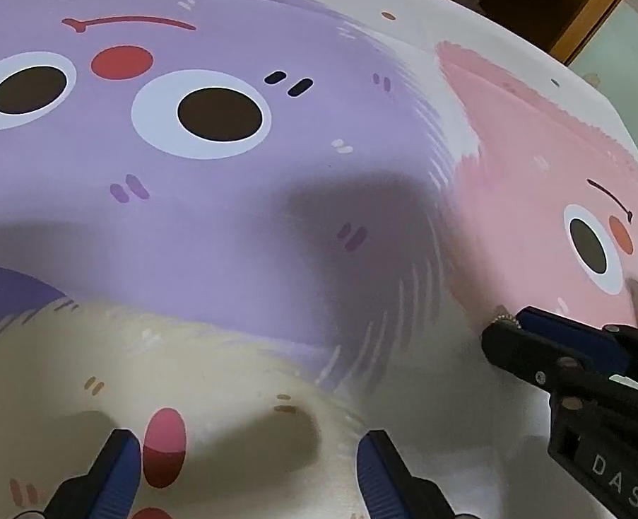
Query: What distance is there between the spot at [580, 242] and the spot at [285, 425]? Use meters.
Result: 0.235 meters.
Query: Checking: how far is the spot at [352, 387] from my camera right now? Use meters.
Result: 0.152 meters.
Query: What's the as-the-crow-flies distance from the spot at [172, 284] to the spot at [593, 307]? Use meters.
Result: 0.239 meters.
